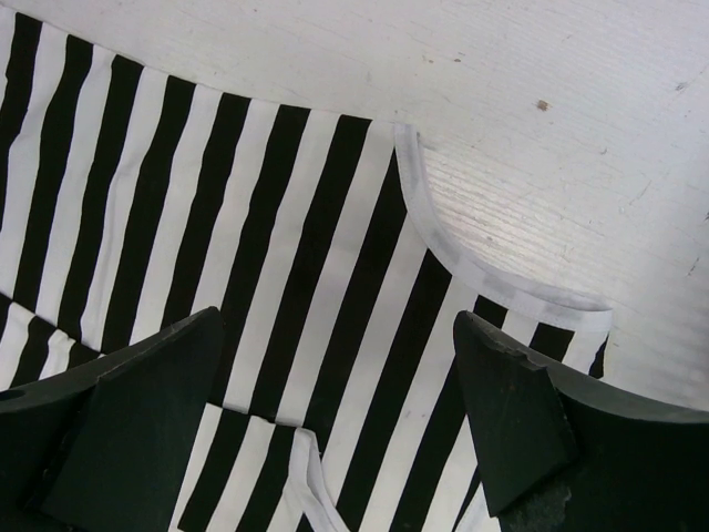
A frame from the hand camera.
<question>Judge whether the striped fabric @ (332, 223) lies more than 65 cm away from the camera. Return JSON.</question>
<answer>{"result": false}</answer>
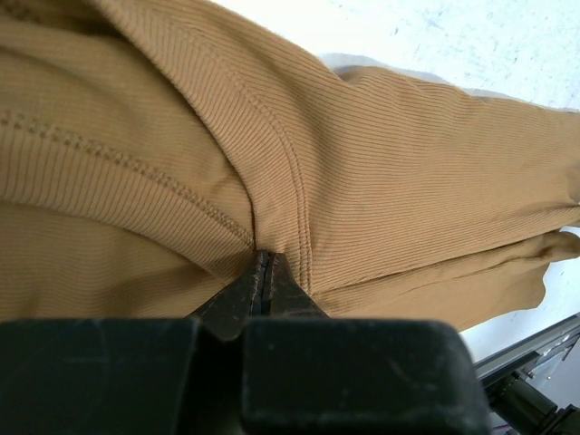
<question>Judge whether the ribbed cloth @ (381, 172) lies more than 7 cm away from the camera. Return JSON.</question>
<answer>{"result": true}</answer>
